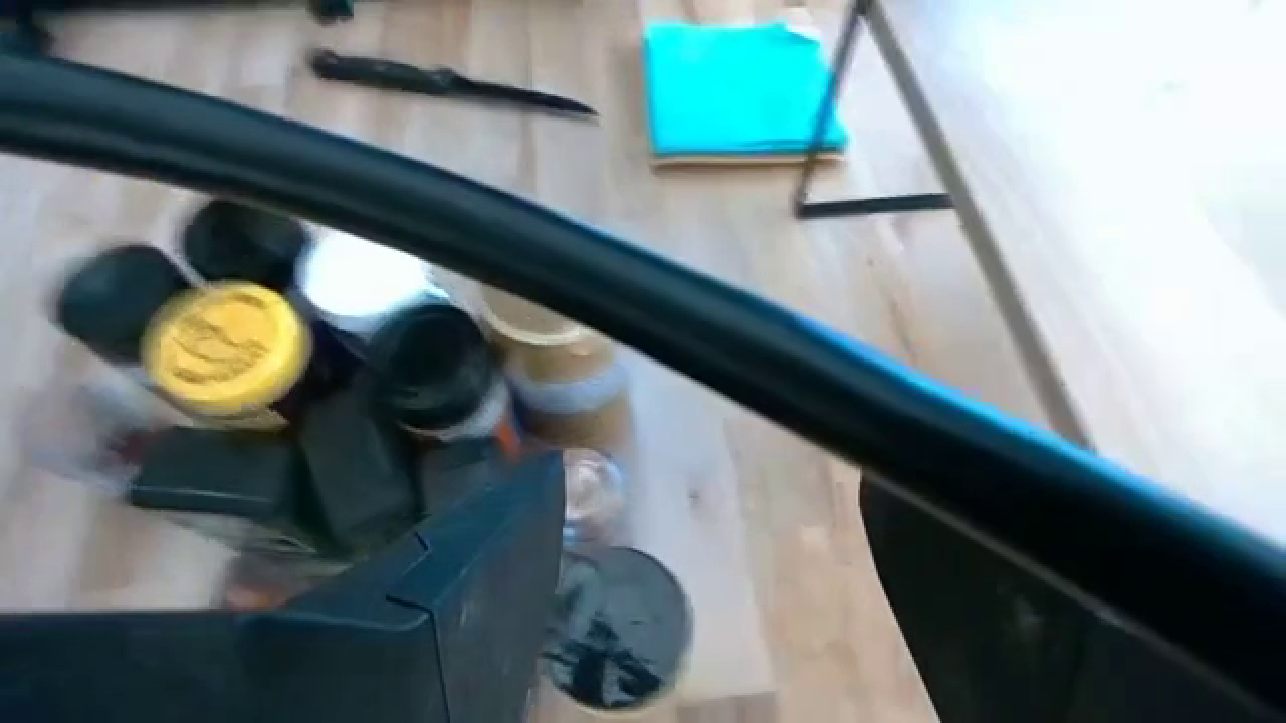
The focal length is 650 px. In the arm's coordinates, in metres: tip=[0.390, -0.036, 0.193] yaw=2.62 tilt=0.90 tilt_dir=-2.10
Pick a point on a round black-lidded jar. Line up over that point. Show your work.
Round black-lidded jar: pixel (113, 292)
Going straight down, the gripper lands at: (683, 596)
Error right in the image ≈ -0.215 m
Error up in the image ≈ 0.109 m
Image right, in the arm's axes = (cos(yaw), sin(yaw)) = (cos(2.62), sin(2.62)) = (-0.867, 0.498)
Image up, in the arm's axes = (-sin(yaw), cos(yaw)) = (-0.498, -0.867)
Move = error right · image right + error up · image up = -0.215 · (-0.867, 0.498) + 0.109 · (-0.498, -0.867) = (0.132, -0.202) m
Target = tip + move = (0.390, -0.036) + (0.132, -0.202) = (0.522, -0.238) m
Length of the move = √(0.132² + (-0.202)²) = 0.241 m
Lined up before the move (within 0.02 m)? 0.241 ≥ 0.02, so no
